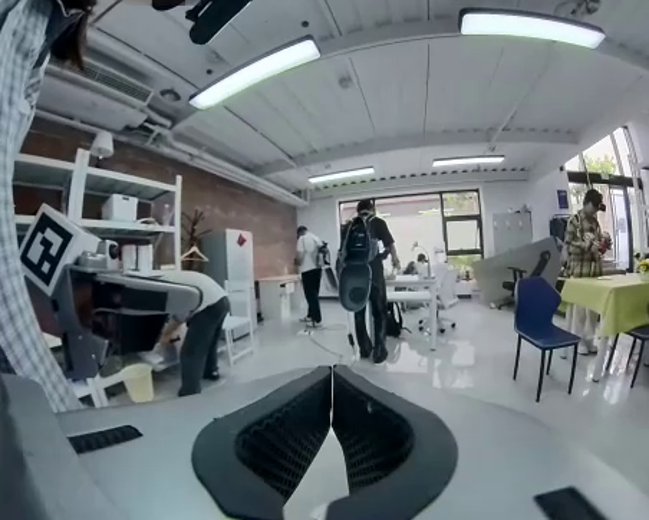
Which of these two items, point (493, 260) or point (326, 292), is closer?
point (493, 260)

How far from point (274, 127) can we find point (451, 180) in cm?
385.0

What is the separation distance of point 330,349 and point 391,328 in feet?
2.86

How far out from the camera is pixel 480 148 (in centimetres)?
304.2

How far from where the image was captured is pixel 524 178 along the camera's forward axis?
142.12 inches

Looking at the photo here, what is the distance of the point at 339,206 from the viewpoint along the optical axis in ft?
17.30

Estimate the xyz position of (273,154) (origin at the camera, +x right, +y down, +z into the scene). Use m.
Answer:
(-0.867, -1.788, 3.441)

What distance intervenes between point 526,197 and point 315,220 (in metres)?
5.03

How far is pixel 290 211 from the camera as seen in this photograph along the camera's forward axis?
5373 mm

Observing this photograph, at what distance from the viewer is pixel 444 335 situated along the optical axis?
2.48 meters

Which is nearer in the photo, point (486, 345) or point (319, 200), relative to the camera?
point (486, 345)

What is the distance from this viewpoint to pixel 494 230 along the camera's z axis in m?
3.69

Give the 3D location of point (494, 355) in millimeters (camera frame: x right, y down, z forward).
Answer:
(1711, 960, 1735)

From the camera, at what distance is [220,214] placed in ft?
10.90

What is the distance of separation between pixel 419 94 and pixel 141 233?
344.4 centimetres

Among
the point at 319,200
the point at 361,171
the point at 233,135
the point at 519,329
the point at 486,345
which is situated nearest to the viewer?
the point at 519,329

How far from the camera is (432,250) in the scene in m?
4.70

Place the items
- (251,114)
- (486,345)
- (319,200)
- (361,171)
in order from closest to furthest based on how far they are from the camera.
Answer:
(486,345) → (251,114) → (361,171) → (319,200)

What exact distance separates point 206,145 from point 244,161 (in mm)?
803

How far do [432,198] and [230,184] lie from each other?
14.349 feet

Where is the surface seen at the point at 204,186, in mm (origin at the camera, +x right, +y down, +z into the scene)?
(-1840, -1138, 3023)

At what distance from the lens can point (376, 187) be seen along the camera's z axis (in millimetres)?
4916

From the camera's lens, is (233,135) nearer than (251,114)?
No
